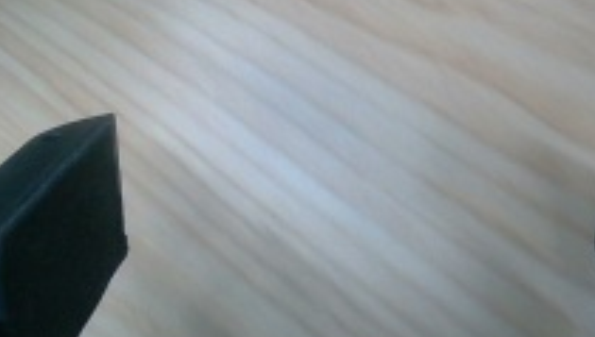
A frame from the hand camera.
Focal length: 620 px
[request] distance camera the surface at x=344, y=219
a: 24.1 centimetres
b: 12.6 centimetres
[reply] b
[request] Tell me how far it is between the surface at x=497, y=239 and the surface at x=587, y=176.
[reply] 2.4 centimetres
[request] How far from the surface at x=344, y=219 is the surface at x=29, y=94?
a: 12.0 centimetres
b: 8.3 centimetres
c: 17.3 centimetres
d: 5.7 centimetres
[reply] b
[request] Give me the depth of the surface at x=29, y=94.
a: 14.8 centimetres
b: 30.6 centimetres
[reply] a
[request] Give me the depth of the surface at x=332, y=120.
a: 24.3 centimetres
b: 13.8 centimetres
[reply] b
